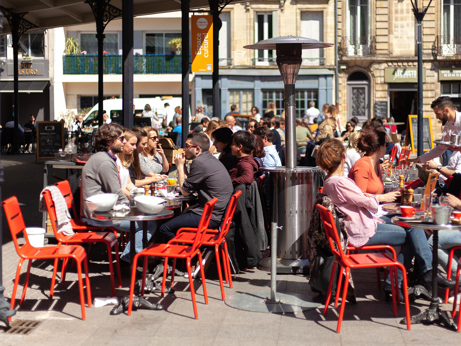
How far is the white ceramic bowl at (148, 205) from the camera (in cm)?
514.5
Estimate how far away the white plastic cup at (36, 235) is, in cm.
601.6
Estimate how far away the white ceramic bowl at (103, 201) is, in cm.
517.6
